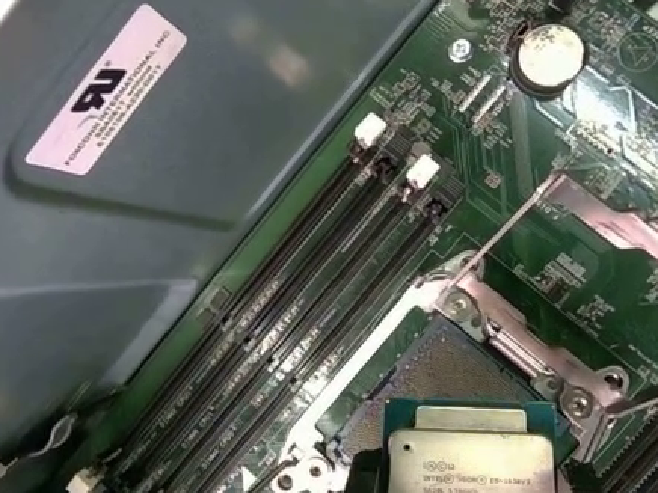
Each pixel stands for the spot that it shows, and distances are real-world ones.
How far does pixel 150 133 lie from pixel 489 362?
0.125 m

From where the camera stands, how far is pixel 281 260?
20.0cm

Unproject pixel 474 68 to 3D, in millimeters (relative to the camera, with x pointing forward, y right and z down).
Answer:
(192, 47, -58)

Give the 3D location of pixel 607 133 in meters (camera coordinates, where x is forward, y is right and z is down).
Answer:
(0.184, 0.087, -0.035)

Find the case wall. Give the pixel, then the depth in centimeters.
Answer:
(107, 163), 10.7 centimeters

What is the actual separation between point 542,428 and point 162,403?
4.91 inches

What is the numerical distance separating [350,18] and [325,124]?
0.047 meters

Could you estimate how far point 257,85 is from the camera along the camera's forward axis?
5.34 inches

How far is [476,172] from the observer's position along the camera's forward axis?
191 millimetres

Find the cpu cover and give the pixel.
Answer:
(652,260)

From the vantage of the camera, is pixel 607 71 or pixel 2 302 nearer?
pixel 2 302

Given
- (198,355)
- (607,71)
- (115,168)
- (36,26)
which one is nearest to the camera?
(36,26)

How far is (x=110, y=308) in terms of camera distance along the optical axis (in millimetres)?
161

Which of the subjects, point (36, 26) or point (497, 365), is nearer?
point (36, 26)

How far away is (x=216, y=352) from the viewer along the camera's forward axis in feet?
0.672

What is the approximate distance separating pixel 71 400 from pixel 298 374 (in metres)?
0.075

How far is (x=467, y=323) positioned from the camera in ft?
0.615

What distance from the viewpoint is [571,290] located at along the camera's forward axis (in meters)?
0.186

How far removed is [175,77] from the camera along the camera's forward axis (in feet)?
0.347
